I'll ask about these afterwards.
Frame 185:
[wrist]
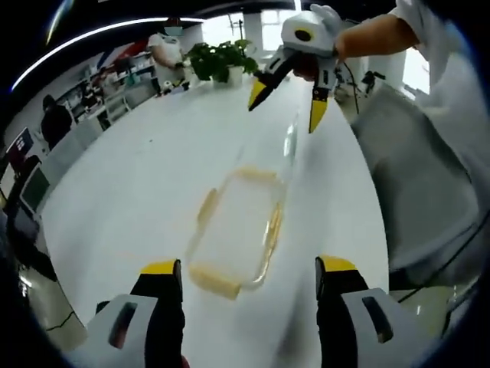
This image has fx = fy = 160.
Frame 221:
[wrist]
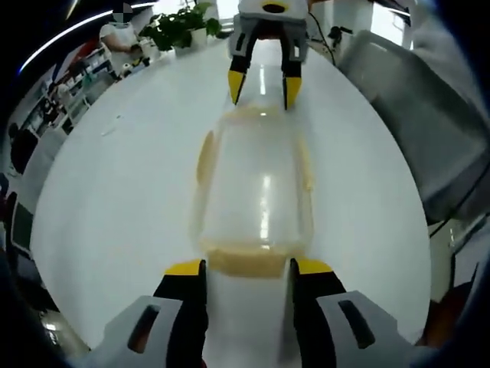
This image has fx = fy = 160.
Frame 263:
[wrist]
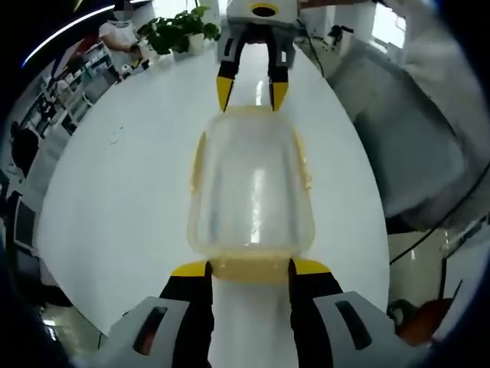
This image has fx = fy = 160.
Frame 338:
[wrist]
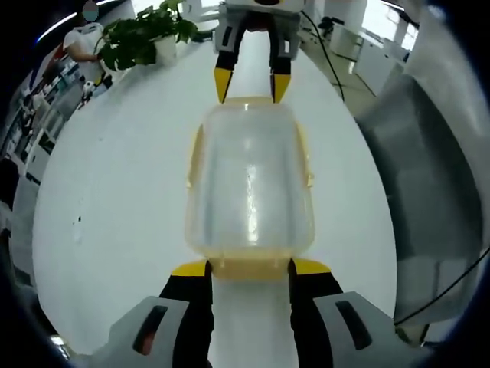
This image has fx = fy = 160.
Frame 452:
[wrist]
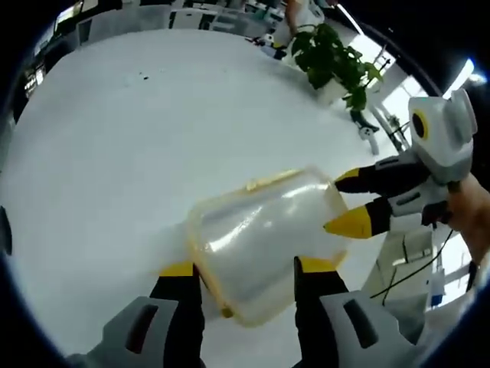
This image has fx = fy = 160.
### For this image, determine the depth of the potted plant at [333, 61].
around 35 centimetres

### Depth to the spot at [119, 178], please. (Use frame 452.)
around 16 centimetres

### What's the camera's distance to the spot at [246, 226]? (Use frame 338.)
around 18 centimetres

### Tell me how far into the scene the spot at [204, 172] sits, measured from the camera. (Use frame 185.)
around 31 centimetres

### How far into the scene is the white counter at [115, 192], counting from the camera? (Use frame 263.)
around 24 centimetres

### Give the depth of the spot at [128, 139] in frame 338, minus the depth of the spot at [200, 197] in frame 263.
6 centimetres

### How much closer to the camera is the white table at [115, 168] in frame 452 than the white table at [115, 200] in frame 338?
5 centimetres

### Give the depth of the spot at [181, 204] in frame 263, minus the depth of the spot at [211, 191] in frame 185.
-4 centimetres

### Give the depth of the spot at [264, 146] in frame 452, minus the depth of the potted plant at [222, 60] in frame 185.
-33 centimetres

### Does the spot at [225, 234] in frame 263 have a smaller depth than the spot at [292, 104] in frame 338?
yes

